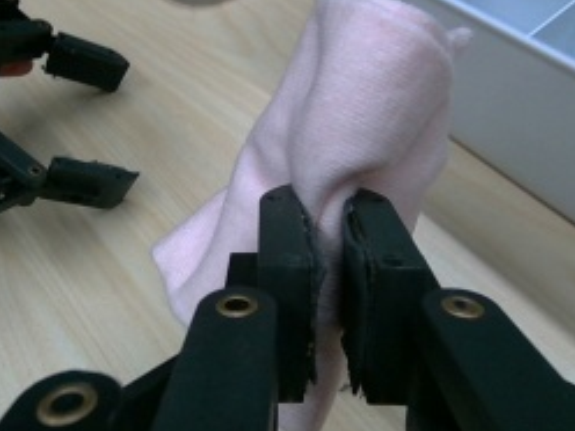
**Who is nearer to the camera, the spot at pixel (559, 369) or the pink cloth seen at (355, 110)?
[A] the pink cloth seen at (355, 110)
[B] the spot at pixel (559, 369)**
A

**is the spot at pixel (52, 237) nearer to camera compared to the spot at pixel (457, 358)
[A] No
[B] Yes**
A

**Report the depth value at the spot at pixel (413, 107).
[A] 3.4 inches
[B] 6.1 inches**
A

